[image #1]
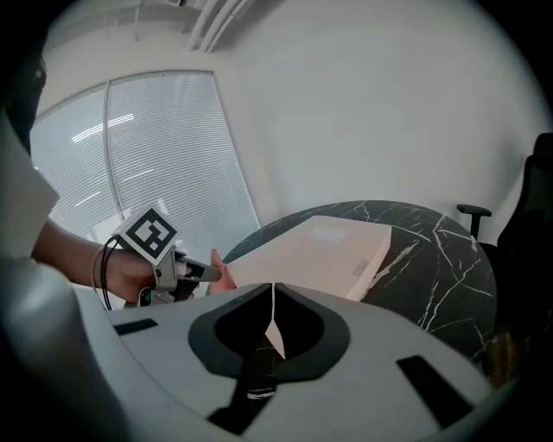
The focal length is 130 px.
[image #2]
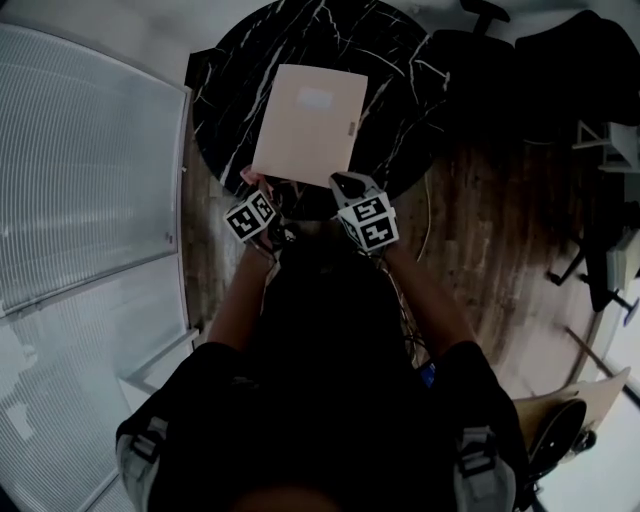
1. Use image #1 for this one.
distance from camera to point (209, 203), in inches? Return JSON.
{"result_in": 42.6}
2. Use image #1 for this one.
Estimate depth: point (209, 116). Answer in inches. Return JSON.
{"result_in": 38.4}
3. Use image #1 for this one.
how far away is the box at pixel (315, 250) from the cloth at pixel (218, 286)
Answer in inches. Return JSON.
{"result_in": 8.4}
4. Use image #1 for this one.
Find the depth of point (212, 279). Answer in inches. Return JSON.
{"result_in": 8.8}
